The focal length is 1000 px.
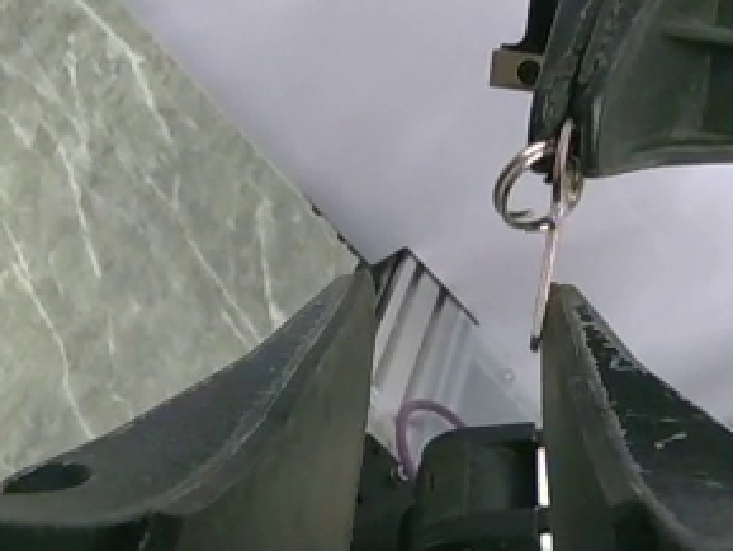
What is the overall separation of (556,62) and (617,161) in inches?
0.70

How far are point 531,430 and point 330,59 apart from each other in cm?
33.0

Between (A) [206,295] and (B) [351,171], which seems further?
(B) [351,171]

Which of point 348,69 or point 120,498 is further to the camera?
point 348,69

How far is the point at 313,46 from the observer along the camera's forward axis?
2.356ft

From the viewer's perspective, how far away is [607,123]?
5.56 inches

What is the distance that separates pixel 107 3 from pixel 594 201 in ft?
1.221

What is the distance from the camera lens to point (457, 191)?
2.508ft

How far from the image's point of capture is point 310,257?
2.351 feet

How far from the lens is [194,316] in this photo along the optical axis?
60.6cm

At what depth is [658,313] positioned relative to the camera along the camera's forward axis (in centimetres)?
78.8

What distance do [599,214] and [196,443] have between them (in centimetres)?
68.6

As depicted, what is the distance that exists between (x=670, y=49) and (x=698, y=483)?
109mm

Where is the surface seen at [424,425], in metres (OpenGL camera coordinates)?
(0.043, -0.105, -0.720)

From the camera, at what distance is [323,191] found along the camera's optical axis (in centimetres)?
78.3

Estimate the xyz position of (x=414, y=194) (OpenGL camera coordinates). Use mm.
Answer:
(38, 64, -774)

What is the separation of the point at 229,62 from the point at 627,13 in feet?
2.015

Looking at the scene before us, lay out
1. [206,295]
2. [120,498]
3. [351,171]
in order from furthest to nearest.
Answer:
[351,171] → [206,295] → [120,498]

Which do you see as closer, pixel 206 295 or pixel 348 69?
pixel 206 295

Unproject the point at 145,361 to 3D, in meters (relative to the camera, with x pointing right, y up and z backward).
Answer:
(-0.118, -0.045, -0.563)

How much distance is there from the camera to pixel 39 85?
1.945 feet

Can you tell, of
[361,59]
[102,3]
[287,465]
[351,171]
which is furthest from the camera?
[351,171]

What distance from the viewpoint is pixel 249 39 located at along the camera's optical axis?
2.378 ft
